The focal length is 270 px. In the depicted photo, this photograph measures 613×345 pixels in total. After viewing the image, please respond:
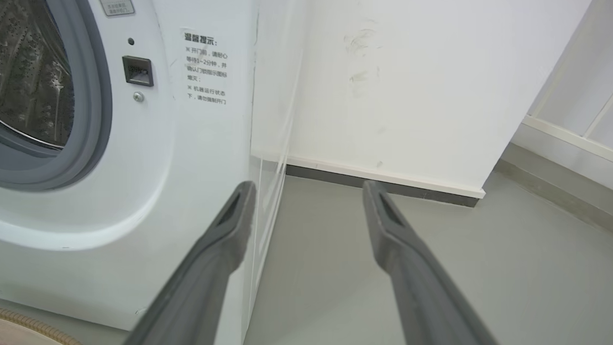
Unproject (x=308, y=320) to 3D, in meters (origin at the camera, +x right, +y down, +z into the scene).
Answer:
(0.003, 0.308, 0.561)

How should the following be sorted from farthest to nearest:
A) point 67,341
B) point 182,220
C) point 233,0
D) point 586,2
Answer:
point 586,2 → point 67,341 → point 182,220 → point 233,0

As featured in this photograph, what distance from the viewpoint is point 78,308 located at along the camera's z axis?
43.1 cm

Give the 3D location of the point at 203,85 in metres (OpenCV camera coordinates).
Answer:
(-0.078, -0.066, 0.206)

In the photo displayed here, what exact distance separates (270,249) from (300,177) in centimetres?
34.3

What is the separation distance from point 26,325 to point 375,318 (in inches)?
23.18

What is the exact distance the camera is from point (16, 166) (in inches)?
12.41

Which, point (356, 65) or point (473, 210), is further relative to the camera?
point (473, 210)

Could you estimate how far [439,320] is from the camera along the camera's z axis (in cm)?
6.2

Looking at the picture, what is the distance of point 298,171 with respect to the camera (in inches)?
38.39

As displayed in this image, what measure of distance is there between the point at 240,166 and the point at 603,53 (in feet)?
5.005

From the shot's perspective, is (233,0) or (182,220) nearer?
(233,0)

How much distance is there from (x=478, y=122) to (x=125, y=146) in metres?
0.893

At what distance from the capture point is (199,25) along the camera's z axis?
0.184 metres

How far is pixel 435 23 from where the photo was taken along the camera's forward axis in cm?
69.3

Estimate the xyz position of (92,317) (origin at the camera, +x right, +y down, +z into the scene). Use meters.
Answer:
(-0.364, 0.247, 0.445)

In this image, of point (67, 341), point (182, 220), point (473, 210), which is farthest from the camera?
point (473, 210)

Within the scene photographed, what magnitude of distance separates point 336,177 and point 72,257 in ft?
2.478

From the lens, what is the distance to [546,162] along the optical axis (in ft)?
4.059

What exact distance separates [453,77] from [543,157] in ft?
2.983

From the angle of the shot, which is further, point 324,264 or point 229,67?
point 324,264

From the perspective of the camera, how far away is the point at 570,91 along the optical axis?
44.11 inches

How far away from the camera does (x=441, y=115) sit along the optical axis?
0.813m
